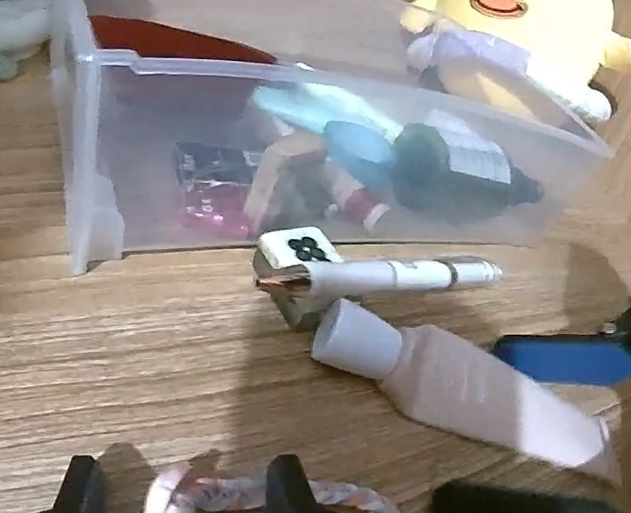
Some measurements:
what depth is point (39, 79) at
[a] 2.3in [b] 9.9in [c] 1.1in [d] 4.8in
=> [b] 9.9in
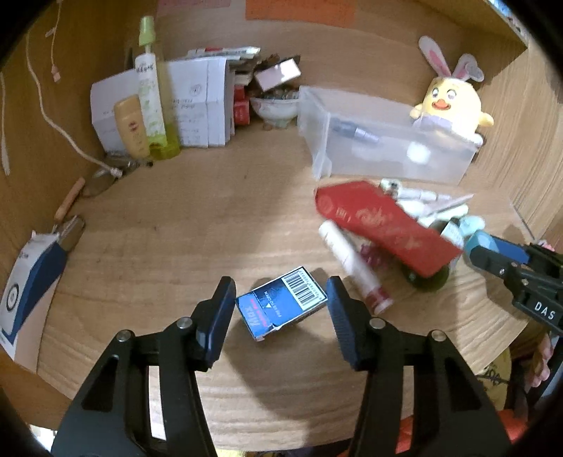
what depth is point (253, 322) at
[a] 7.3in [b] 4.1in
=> [b] 4.1in
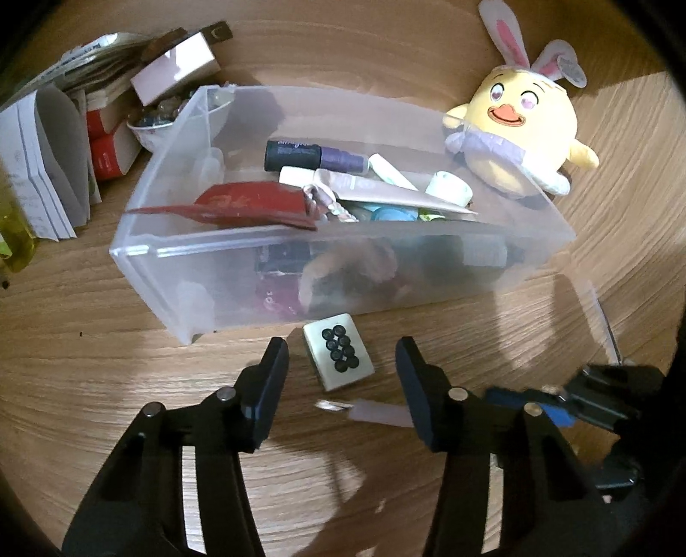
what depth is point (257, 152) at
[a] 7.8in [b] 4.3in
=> [a] 7.8in
